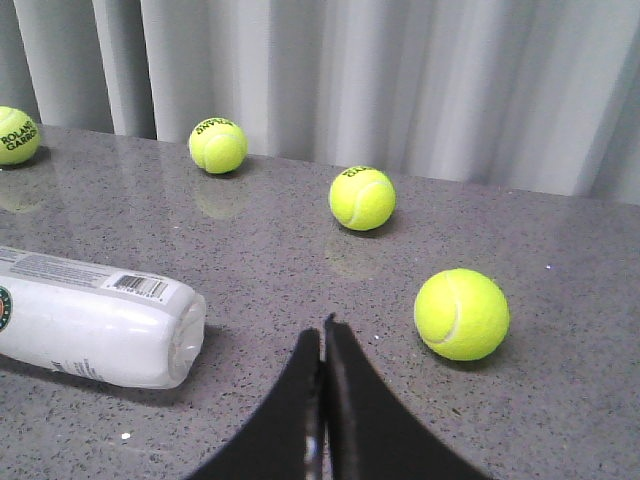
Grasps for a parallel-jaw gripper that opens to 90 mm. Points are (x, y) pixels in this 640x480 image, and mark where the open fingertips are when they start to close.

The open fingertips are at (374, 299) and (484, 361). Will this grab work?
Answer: No

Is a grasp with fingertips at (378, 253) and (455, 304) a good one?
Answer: No

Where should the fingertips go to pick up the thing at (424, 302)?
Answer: [[410, 320], [518, 323]]

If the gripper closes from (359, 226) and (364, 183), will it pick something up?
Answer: Yes

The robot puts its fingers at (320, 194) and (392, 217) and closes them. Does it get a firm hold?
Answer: Yes

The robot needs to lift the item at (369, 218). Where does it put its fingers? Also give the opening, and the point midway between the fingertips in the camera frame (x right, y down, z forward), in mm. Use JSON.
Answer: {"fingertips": [[324, 193], [397, 212]], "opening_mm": 79, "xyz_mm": [44, -26, 500]}

